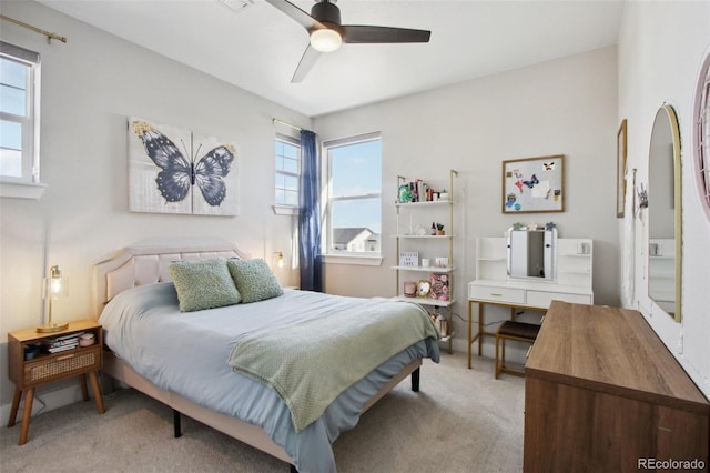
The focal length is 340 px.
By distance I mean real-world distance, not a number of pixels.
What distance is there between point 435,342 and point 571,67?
2.73 meters

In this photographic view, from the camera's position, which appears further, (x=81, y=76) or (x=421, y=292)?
(x=421, y=292)

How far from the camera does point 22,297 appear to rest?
90.0 inches

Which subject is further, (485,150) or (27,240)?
(485,150)

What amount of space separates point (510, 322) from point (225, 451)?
2519 millimetres

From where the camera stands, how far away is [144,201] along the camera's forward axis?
2896 mm

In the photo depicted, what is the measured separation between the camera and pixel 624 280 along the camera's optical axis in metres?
2.39

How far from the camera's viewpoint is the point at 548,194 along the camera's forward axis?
10.3 feet

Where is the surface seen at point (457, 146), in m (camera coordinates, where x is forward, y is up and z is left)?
(3.64, 0.97, -1.10)

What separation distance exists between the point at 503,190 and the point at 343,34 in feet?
7.12

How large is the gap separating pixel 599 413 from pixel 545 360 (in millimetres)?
208

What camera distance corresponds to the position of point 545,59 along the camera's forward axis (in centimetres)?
314

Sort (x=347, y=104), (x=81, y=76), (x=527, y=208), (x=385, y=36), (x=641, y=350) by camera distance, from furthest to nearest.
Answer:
(x=347, y=104), (x=527, y=208), (x=81, y=76), (x=385, y=36), (x=641, y=350)

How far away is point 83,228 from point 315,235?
8.01ft

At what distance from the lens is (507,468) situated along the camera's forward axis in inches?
71.4

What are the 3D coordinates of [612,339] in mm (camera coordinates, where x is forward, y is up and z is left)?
(1420, -430, -1081)

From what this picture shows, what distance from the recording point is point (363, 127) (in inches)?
168

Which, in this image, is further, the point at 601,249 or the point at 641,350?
the point at 601,249

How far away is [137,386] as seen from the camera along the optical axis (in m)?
2.33

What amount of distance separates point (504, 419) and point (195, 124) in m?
3.61

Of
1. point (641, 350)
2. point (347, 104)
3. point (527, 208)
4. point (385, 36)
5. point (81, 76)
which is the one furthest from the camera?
point (347, 104)

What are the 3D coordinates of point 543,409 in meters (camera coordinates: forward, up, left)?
(1.09, -0.55, -0.60)

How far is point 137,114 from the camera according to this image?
289cm
